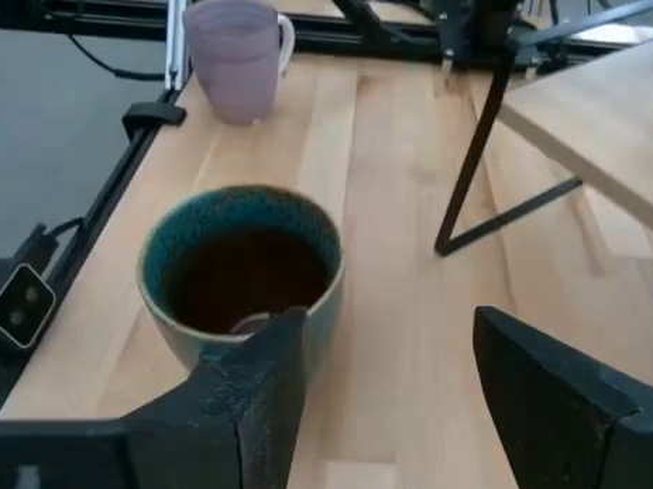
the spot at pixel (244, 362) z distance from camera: 8 centimetres
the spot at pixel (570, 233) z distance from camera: 39 centimetres
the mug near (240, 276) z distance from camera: 30 centimetres
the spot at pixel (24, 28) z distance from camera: 61 centimetres
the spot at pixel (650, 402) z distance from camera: 6 centimetres
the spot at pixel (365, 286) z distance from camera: 35 centimetres
